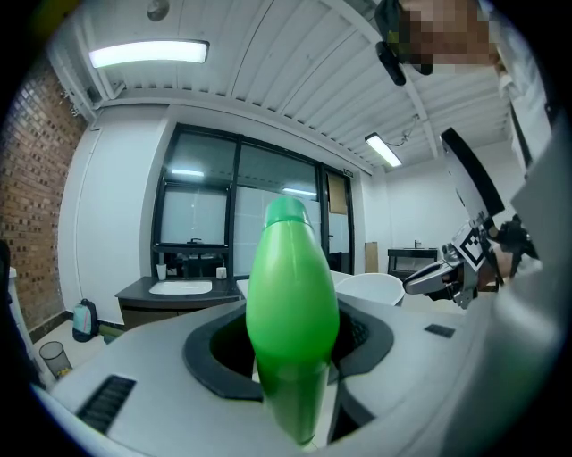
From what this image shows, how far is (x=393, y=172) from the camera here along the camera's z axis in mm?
2578

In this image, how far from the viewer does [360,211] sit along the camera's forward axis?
2653mm

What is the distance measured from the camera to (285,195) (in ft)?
6.872

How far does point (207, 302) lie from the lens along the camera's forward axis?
0.641m

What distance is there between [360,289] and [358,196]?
6.794 feet

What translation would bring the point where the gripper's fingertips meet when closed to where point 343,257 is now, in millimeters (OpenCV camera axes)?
(1201, 612, 2568)

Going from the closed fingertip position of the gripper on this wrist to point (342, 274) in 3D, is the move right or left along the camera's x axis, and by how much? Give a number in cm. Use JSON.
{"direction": "right", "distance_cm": 83.3}

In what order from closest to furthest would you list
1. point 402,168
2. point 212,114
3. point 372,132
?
point 212,114 → point 372,132 → point 402,168

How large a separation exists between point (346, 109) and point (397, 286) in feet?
7.443

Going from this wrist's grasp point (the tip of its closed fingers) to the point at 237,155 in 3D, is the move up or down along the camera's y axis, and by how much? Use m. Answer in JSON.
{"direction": "up", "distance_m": 1.045}

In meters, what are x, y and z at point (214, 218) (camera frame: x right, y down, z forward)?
(-0.865, -0.095, 1.525)

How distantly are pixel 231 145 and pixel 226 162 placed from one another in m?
0.287

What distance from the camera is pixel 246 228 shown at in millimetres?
1733

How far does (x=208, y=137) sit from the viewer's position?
154.7cm

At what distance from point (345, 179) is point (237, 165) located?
2337 mm

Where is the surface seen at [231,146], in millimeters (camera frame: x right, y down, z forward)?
(-797, -1149, 1707)

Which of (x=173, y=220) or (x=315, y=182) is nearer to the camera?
(x=173, y=220)

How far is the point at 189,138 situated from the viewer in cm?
141.0

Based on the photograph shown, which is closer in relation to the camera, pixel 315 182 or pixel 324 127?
pixel 324 127

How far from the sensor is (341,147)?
224.2 centimetres

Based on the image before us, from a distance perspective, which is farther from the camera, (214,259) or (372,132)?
(372,132)

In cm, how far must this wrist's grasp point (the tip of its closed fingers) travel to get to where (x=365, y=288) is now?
160.3

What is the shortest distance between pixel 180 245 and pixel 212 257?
390 millimetres

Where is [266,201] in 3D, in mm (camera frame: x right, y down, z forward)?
(-280, -359, 1911)

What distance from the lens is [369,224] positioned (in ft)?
8.713

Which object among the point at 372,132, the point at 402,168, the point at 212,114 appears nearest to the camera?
the point at 212,114

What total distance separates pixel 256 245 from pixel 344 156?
2.219m
